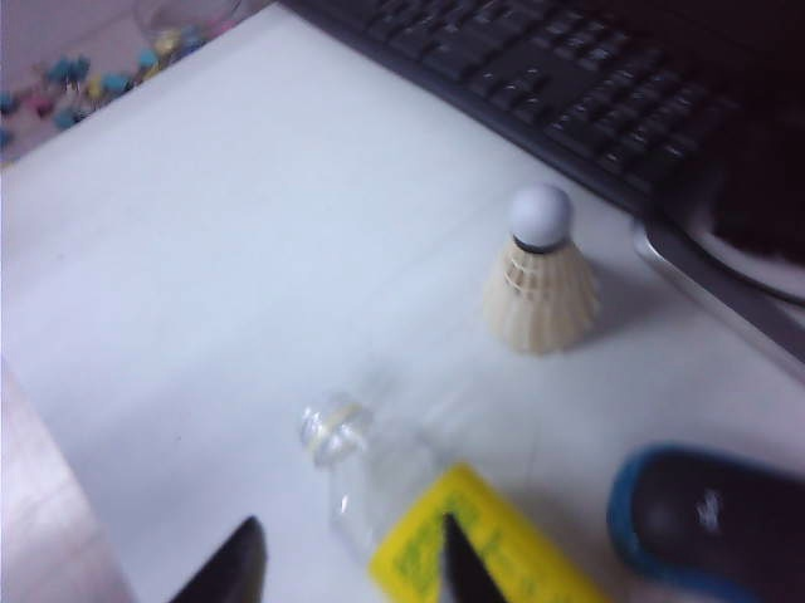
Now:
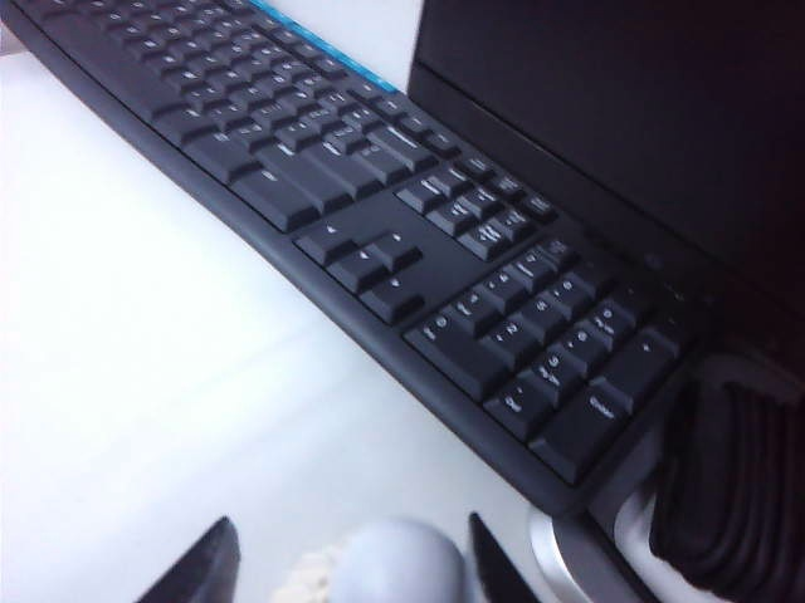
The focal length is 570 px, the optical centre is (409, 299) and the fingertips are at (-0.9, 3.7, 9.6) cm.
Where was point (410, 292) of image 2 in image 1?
[544, 103]
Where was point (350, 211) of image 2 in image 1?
[500, 59]
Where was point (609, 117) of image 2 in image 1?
out of view
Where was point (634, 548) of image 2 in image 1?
[704, 237]
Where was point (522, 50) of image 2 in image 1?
out of view
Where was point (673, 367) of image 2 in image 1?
[733, 119]
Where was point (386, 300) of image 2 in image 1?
[529, 112]
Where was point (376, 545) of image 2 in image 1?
[523, 195]
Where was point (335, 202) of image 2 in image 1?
[489, 56]
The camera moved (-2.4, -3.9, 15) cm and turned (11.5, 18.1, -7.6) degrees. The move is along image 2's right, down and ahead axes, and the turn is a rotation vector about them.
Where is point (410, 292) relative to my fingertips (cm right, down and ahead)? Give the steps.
In image 1: (544, 103)
Lens distortion: small
With the camera's turn undone = (544, 103) rotated by (-11.5, -18.1, 7.6) degrees = (375, 235)
Shift in y = 235 − 292 = -57 px
Pixels from centre = 235 − 299 = -64 px
Depth = (focal length × move down − pixels from centre × move ahead) / shift = (570 × (-3.9) − (-64) × 15) / (-57) = (-2223 − (-960)) / (-57) = -1263 / (-57) = 22.2 cm
Right of the camera = (x − centre x) × depth / focal length = (410 − 409) × 22.2 / 570 = 0.0 cm
Down from the camera = (y − centre y) × depth / focal length = (292 − 299) × 22.2 / 570 = -0.3 cm
Offset = (right, down, depth) − fingertips = (0.0, -0.3, 22.2) − (-0.9, 3.7, 9.6) = (0.9, -4.0, 12.6) cm
Between the fingers? no
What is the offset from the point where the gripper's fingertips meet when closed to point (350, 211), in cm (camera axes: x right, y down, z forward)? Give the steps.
In image 1: (500, 59)
Lens distortion: small
With the camera's turn undone = (500, 59) rotated by (-11.5, -18.1, 7.6) degrees = (340, 188)
Shift in y = 188 − 211 = -23 px
Pixels from centre = 188 − 299 = -111 px
Depth = (focal length × move down − pixels from centre × move ahead) / shift = (570 × (-3.9) − (-111) × 15) / (-23) = (-2223 − (-1665)) / (-23) = -558 / (-23) = 24.3 cm
Right of the camera = (x − centre x) × depth / focal length = (350 − 409) × 24.3 / 570 = -2.5 cm
Down from the camera = (y − centre y) × depth / focal length = (211 − 299) × 24.3 / 570 = -3.8 cm
Offset = (right, down, depth) − fingertips = (-2.5, -3.8, 24.3) − (-0.9, 3.7, 9.6) = (-1.6, -7.5, 14.7) cm
Between the fingers? no
